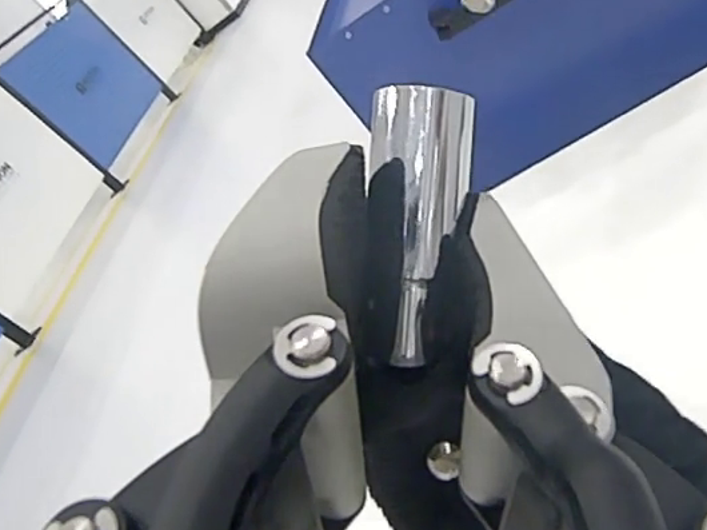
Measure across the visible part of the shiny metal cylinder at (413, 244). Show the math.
Actual size ≈ 5.1 cm
Opposite edges: (405, 366), (425, 85)
Apparent size = sqrt((425 - 405)^2 + (366 - 85)^2) = 282 px
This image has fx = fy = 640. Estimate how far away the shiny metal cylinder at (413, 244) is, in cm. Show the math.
Depth = focal length * actual size / apparent size = 640 * 5.1 / 282 = 11.6 cm
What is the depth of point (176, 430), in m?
1.88
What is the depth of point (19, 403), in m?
2.81
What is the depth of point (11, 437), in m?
2.60
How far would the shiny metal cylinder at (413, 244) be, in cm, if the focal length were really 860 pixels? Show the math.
Depth = focal length * actual size / apparent size = 860 * 5.1 / 282 = 15.6 cm
